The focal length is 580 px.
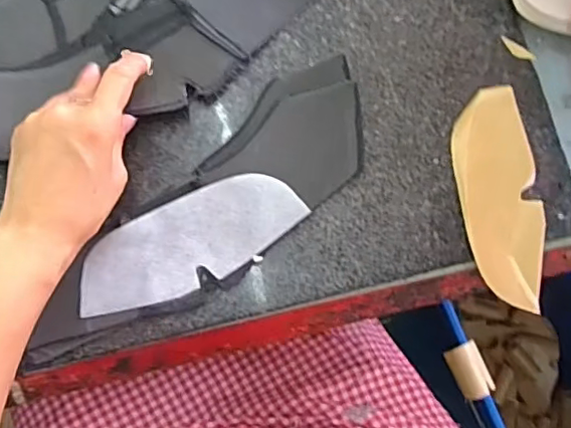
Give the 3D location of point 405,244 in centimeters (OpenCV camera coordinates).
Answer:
(8.7, 2.2, 41.8)

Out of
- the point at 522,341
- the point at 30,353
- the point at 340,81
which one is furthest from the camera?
the point at 522,341

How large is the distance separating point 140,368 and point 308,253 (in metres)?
0.160

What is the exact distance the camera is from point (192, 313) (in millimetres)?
401

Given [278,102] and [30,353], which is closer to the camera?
[30,353]

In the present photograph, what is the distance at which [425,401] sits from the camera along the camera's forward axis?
0.521 meters

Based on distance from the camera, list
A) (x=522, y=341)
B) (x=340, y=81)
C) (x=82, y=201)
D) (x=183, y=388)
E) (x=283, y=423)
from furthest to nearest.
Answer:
(x=522, y=341) → (x=183, y=388) → (x=283, y=423) → (x=340, y=81) → (x=82, y=201)

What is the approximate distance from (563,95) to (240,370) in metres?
0.364

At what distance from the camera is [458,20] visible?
1.498 feet

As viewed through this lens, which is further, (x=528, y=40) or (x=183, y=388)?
(x=183, y=388)

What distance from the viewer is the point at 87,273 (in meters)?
0.392

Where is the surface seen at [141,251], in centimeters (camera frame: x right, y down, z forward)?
(-10.0, 2.6, 39.8)

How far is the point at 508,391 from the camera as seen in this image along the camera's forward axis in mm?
973

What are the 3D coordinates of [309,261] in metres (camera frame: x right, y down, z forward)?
(0.017, 0.034, 0.412)

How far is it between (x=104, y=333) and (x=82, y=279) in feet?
0.130

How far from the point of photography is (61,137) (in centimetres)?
33.2

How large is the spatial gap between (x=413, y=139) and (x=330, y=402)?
234 millimetres

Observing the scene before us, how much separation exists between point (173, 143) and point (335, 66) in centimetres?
13.2

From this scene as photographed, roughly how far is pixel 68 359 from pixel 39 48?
0.229 metres

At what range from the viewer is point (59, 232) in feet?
1.090

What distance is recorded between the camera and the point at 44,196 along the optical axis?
13.06 inches

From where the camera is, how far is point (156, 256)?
1.309 feet

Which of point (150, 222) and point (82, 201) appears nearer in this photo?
point (82, 201)
